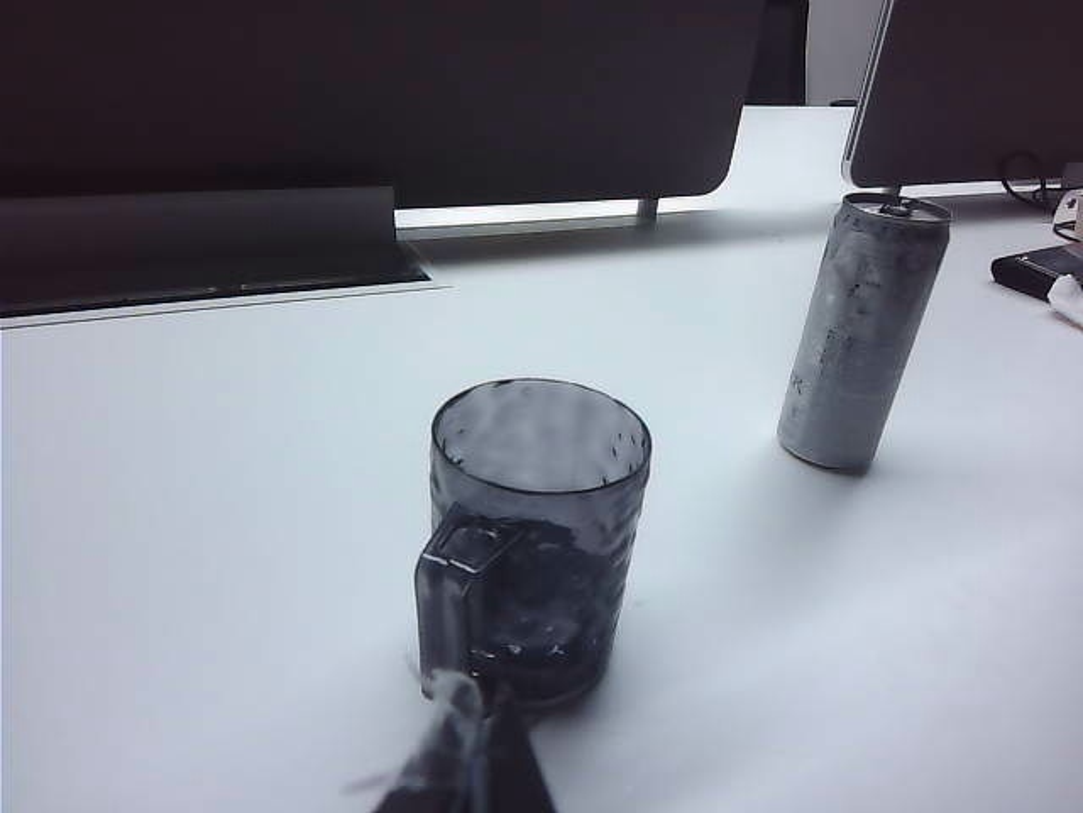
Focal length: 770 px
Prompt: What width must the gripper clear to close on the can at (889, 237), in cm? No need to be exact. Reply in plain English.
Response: 5 cm wide.

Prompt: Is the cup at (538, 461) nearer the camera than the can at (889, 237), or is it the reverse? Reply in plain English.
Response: The cup is closer to the camera.

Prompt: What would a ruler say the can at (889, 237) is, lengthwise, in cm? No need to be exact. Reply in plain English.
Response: Estimated 15 cm.

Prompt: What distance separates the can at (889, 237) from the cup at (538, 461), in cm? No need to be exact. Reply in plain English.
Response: Close to 21 cm.

